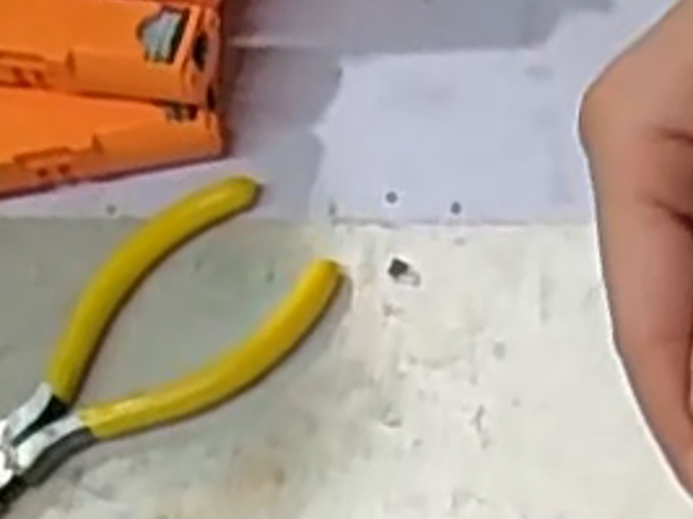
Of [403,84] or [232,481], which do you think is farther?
[403,84]

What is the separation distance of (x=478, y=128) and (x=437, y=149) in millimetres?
12

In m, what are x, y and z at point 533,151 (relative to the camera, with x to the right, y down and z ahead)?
(0.045, -0.026, 0.384)

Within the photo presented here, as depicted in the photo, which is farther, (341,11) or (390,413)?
(341,11)

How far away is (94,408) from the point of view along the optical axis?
0.368 meters

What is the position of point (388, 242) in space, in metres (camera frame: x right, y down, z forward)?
(0.010, -0.004, 0.380)

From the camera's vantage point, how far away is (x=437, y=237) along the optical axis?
379mm

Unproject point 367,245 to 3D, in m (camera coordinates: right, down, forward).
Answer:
(0.005, -0.003, 0.381)

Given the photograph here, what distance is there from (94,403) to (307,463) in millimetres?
51

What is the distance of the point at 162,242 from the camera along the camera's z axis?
0.390 metres

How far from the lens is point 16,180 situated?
1.302ft

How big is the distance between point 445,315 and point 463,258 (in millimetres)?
15

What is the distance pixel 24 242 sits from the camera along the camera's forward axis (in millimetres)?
403

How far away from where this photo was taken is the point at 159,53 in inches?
14.65

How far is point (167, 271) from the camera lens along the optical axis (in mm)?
388

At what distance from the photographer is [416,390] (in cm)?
36.2

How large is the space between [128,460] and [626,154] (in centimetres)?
15.3

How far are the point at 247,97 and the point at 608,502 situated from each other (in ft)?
0.458

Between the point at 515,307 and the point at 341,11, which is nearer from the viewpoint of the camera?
the point at 515,307

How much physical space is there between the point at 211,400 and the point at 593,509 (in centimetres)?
9.1

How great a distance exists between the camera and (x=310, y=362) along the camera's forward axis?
0.370 m
